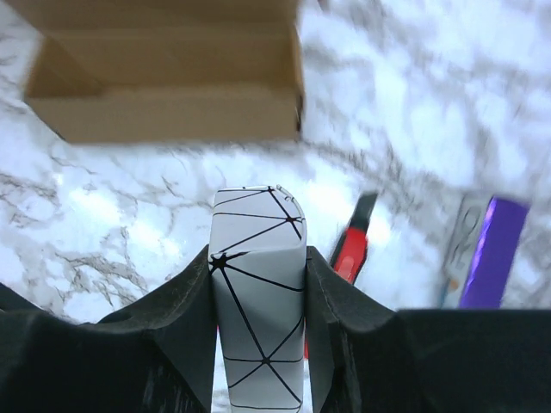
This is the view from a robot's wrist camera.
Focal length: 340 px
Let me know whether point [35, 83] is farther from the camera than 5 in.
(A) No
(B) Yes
B
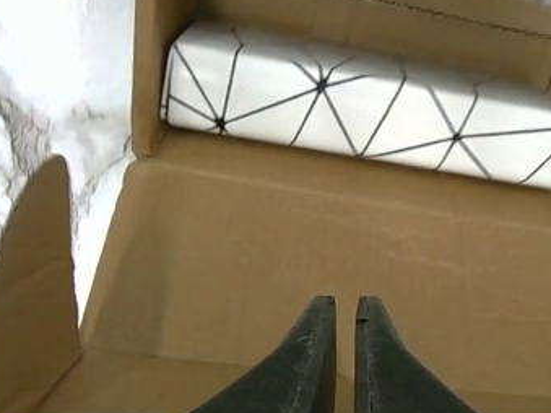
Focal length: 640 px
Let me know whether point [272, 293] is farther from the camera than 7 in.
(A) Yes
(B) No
A
